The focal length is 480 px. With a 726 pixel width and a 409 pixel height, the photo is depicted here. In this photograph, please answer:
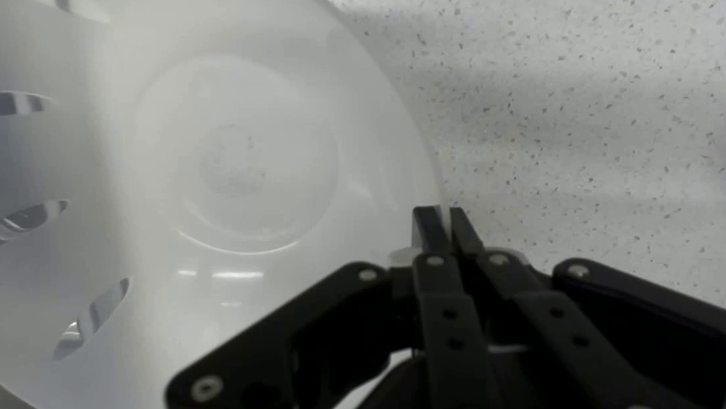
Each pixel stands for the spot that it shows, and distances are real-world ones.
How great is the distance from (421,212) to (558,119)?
144mm

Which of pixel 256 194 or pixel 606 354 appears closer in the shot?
pixel 606 354

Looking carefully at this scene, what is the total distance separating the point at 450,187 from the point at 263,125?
0.381 feet

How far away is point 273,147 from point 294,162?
0.01m

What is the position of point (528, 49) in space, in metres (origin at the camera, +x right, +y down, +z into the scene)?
(0.084, -0.079, 0.247)

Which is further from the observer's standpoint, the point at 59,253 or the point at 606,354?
the point at 59,253

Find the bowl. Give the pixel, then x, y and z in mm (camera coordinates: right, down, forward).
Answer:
(241, 166), at (-63, -20, 250)

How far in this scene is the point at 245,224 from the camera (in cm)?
26.1

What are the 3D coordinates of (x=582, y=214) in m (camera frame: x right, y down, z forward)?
(0.129, 0.006, 0.290)

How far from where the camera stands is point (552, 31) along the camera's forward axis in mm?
242

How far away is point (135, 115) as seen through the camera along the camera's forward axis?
22.7cm

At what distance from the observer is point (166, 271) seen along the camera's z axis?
0.25m

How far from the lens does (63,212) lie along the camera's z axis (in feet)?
0.73

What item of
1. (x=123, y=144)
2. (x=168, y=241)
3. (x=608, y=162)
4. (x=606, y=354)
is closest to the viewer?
(x=606, y=354)

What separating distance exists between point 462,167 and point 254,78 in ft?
0.42

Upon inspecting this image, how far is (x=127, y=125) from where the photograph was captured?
228mm

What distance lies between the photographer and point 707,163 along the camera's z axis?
0.887 feet

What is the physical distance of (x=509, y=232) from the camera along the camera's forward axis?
0.978ft
